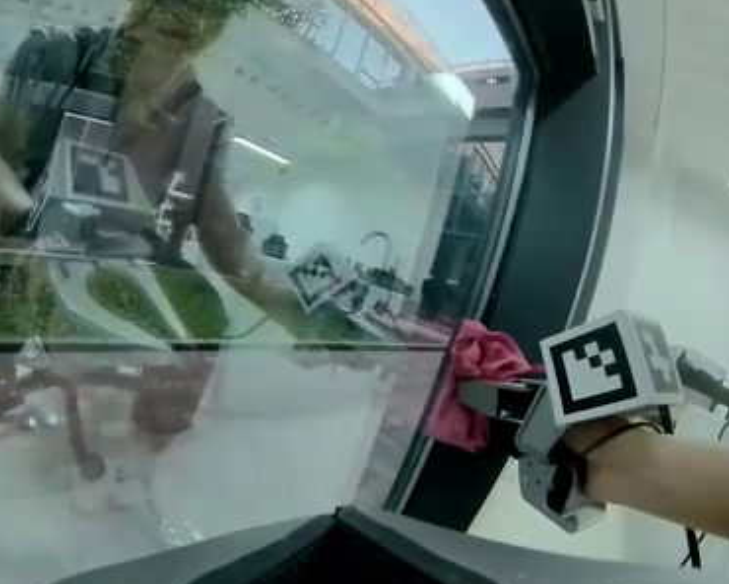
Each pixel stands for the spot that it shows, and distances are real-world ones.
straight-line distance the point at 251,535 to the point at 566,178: 45.0 centimetres.
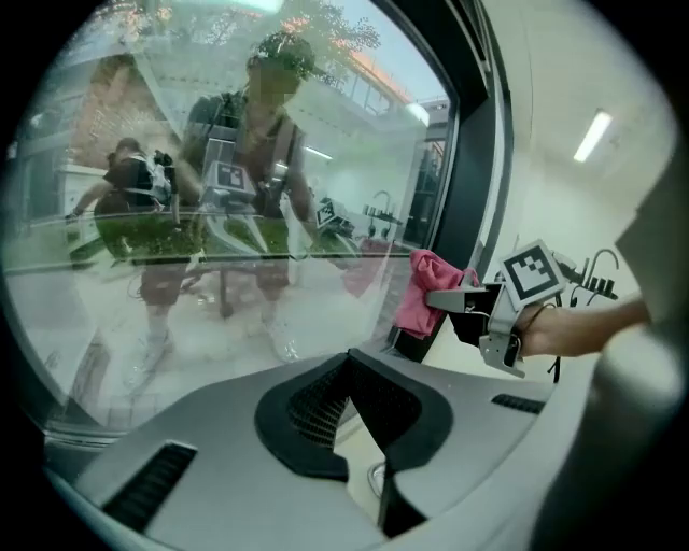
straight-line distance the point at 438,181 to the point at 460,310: 32.1 centimetres.
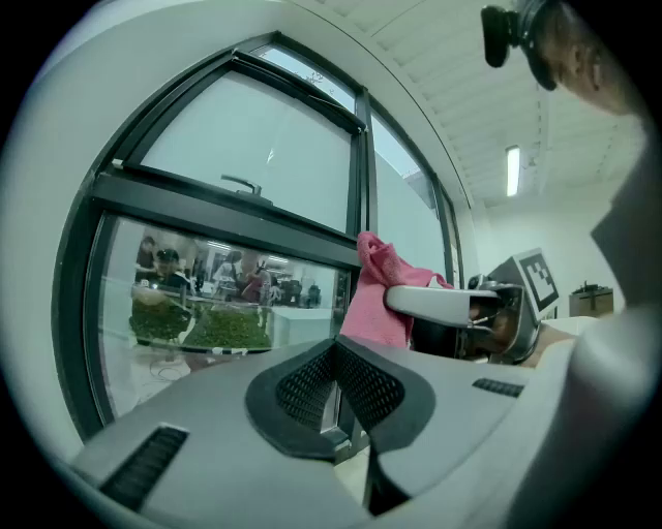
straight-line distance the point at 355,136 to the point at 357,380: 119.6 centimetres.
